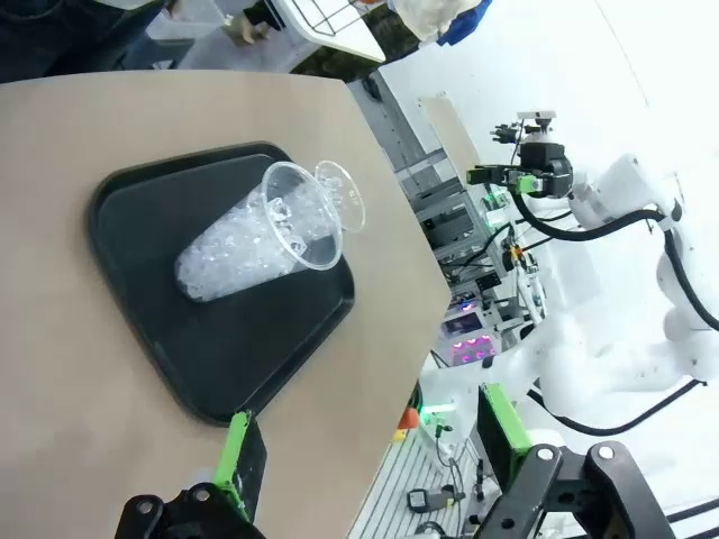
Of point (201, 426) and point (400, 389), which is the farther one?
point (400, 389)

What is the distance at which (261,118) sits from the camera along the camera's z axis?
54.7cm

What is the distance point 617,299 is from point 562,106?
7.191 feet

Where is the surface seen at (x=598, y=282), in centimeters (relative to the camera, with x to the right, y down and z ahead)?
(134.2, -5.3, 211.6)

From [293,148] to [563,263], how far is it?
2.231m

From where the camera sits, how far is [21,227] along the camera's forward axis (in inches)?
9.21

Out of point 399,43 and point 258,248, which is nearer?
point 258,248

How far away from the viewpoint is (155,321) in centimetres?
32.7

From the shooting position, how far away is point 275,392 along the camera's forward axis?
40.9cm

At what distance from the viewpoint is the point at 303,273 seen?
528 millimetres

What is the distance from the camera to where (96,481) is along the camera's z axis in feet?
0.778

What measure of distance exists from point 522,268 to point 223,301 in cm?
250.3

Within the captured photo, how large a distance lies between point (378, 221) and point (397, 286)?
132 millimetres

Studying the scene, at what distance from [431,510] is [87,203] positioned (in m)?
0.835

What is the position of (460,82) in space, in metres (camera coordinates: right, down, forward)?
(0.915, -2.101, 3.639)

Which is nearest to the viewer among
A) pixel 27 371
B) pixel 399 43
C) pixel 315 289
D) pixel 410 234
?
pixel 27 371

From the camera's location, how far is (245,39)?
2019mm

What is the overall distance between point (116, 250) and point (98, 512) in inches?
8.70

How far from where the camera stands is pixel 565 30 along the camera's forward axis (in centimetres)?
299.2

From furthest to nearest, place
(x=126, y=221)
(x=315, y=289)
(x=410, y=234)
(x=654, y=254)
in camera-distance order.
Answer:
(x=654, y=254) → (x=410, y=234) → (x=315, y=289) → (x=126, y=221)

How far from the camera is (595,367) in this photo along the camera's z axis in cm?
69.4

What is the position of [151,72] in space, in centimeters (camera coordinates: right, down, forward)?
(-25.8, -25.9, 38.2)

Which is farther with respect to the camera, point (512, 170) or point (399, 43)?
point (399, 43)
